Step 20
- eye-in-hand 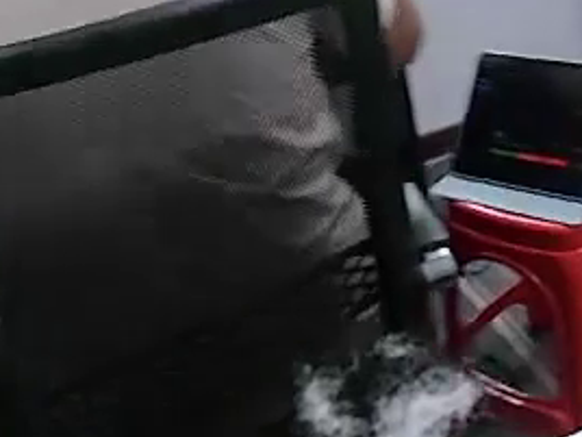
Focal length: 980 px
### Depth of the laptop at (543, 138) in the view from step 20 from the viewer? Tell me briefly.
About 135 cm from the camera.

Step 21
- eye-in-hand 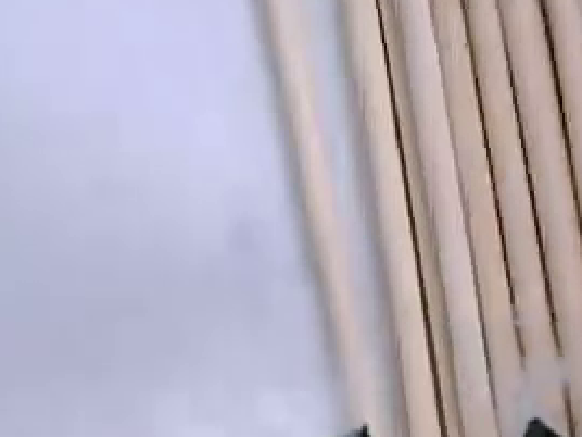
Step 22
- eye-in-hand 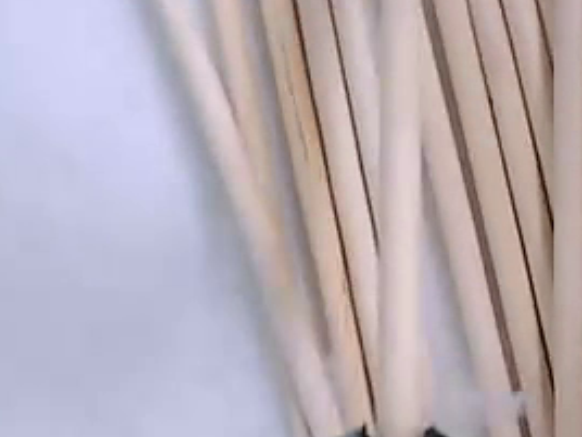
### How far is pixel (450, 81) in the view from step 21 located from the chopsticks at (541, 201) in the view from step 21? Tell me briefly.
The distance is about 3 cm.

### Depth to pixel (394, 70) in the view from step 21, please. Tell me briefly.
I'd estimate 19 cm.

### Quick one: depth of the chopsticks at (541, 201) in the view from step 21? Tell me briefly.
Around 18 cm.

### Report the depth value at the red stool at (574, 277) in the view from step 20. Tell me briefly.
Its depth is about 128 cm.

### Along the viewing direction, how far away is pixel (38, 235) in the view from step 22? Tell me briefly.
Its depth is about 19 cm.

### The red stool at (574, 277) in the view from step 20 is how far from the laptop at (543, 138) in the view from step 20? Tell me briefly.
It comes to 20 cm.

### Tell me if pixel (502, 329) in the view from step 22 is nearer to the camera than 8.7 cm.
no

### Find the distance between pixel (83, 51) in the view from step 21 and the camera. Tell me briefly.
Close to 20 cm.

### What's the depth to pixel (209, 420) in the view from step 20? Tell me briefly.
87 cm from the camera.

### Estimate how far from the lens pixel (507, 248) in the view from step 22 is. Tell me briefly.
That's 17 cm.

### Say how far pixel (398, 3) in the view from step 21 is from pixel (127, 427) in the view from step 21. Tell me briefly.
That's roughly 10 cm.

